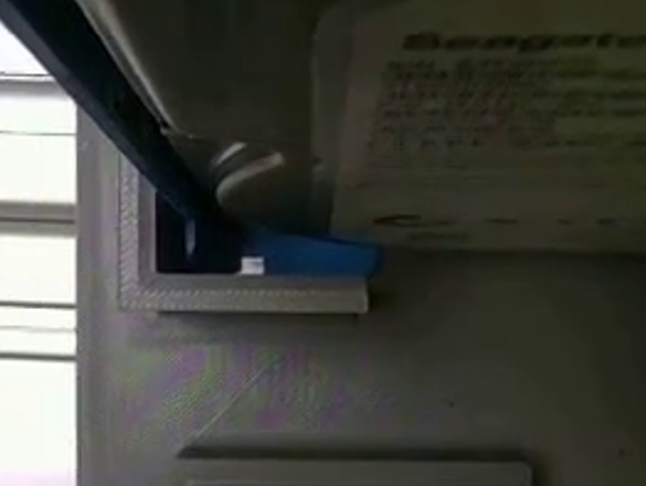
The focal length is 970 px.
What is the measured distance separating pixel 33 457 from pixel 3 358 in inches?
0.72

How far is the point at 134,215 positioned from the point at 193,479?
0.049 m

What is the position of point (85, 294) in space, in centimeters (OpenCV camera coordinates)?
(-4.1, 0.9, 16.5)

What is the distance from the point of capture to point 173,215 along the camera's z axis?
0.134 meters

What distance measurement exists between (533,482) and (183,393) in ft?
0.201

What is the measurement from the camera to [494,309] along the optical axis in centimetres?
16.4

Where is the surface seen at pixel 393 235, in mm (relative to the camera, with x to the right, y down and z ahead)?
(10, -1, 140)

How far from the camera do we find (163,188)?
0.109m

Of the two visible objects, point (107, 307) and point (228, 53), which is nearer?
point (228, 53)

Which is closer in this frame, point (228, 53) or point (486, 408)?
point (228, 53)

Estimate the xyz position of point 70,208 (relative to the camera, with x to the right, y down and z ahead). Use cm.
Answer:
(-4.4, -0.6, 17.0)

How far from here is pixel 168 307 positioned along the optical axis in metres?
0.129

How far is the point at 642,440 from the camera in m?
0.163

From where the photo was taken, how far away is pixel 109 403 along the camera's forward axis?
0.535ft

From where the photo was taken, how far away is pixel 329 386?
16.3cm

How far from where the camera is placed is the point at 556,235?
0.448 feet

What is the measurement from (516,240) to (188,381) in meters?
0.059

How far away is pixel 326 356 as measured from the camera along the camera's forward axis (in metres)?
0.164

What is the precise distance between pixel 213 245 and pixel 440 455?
53 millimetres

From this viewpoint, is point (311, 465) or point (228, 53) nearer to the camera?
point (228, 53)

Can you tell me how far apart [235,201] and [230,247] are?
0.153 ft
